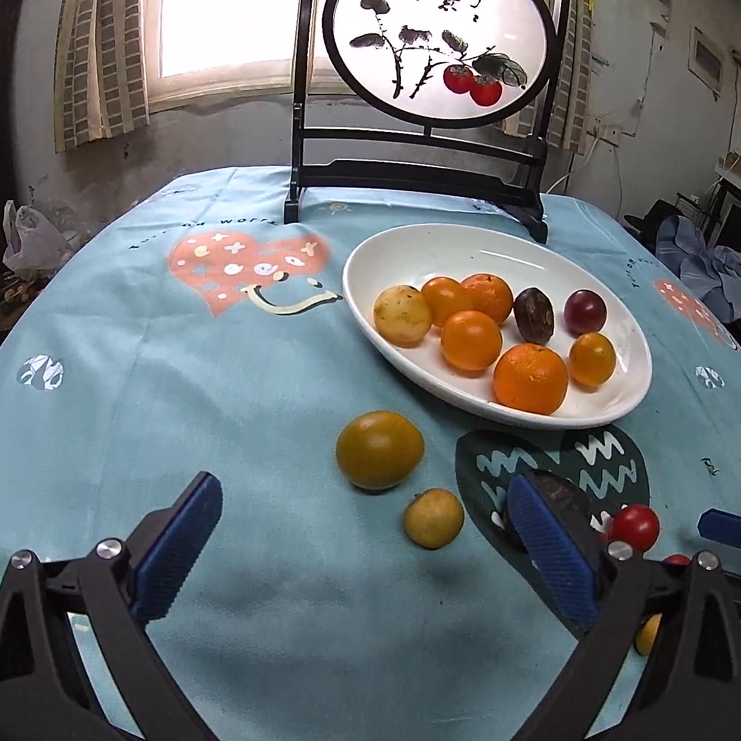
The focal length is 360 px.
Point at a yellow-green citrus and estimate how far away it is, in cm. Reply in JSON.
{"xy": [379, 448], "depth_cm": 15.7}
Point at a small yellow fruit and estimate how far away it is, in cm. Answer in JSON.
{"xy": [433, 518], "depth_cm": 14.5}
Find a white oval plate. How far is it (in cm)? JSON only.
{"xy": [635, 346], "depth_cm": 23.7}
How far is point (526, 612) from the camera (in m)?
0.128
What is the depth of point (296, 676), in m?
0.105
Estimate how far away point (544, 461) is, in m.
0.190
